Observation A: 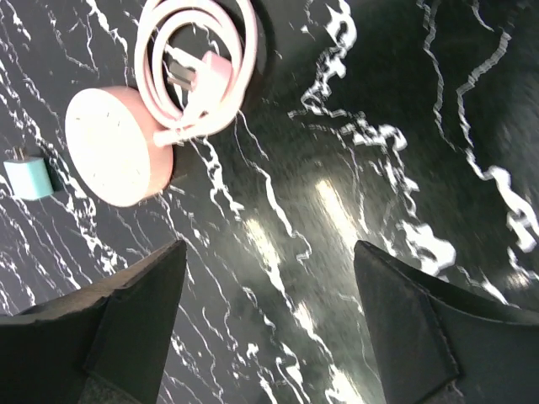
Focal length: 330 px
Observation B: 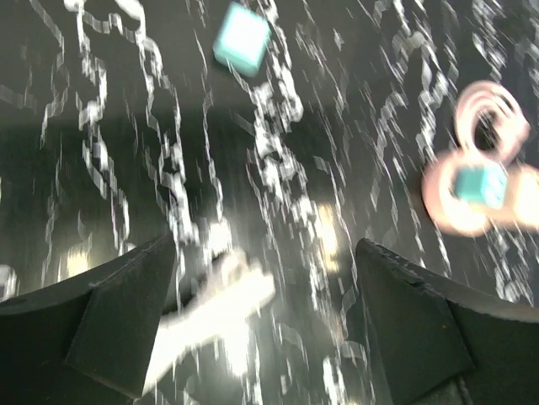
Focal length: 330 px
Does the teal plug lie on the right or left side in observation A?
Left.
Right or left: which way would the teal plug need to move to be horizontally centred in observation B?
Left.
